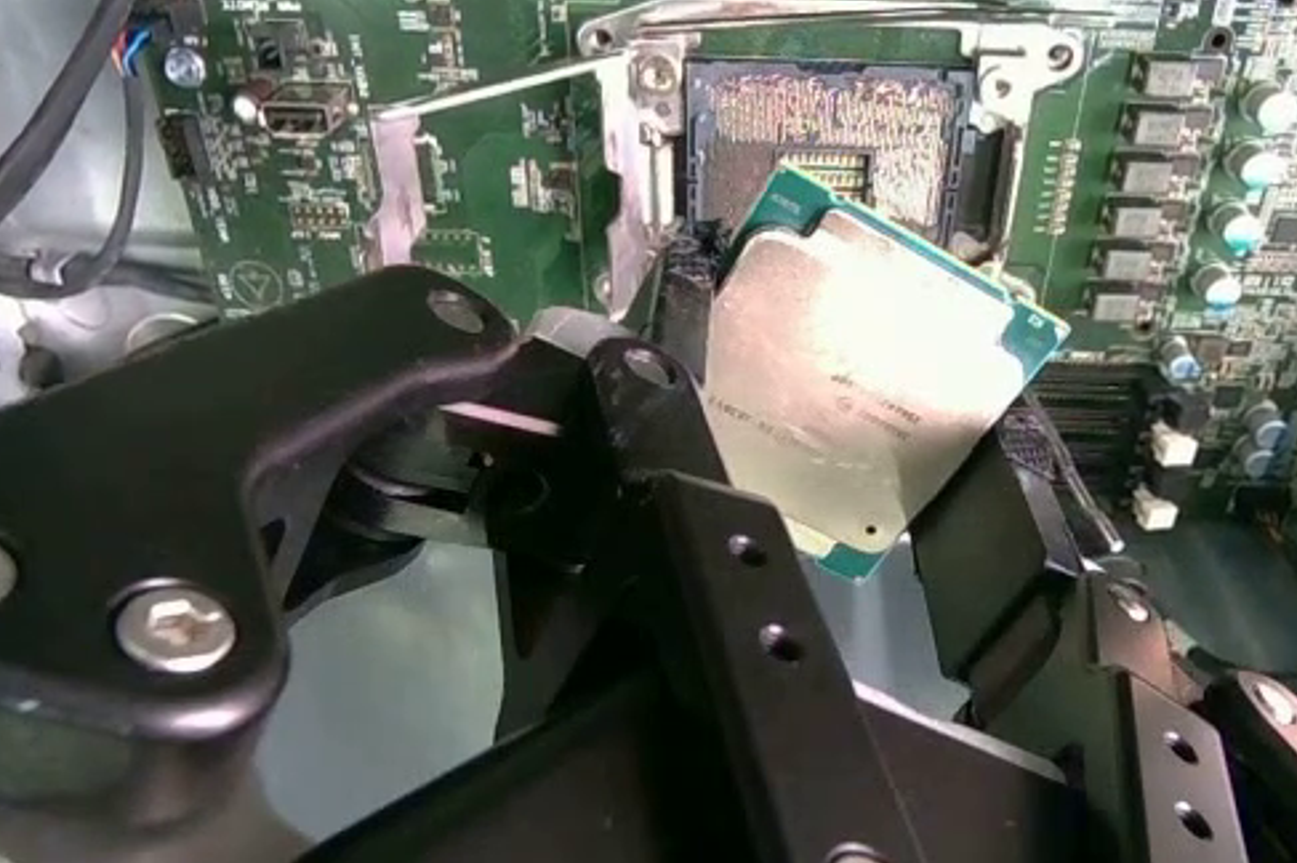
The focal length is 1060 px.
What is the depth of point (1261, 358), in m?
0.256
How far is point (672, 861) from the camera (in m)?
0.068
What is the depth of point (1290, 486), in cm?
27.7
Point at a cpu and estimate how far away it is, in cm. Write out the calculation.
Location: (888, 342)
Edge pixels: (712, 306), (966, 456)
Size in the image = sqrt((966 - 712)^2 + (456 - 306)^2) = 295 px
Physical size ≈ 4.1 cm
Depth = focal length * physical size / size in the image = 1060 * 4.1 / 295 = 14.7 cm
